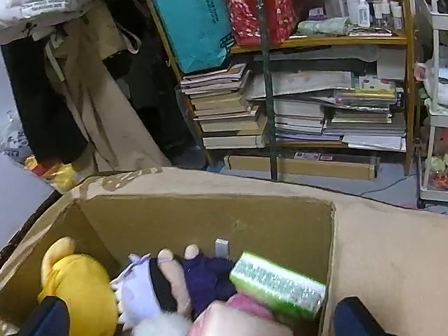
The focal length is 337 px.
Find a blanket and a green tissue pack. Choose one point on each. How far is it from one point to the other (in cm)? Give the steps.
Blanket: pixel (447, 280), depth ≈ 24.7 cm
Green tissue pack: pixel (276, 283), depth ≈ 23.7 cm
Gap in the image plane ≈ 17.6 cm
Depth gap = 24.7 − 23.7 = 1.0 cm
Straight-line distance = √(gap in the image plane² + depth gap²) = √(17.6² + 1.0²) = 17.6 cm
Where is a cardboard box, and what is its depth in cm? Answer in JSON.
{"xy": [203, 219], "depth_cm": 27.4}
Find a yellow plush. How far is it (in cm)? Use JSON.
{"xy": [83, 296], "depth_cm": 26.9}
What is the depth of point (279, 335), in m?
0.168
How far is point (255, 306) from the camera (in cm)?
25.4
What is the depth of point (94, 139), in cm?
108.3
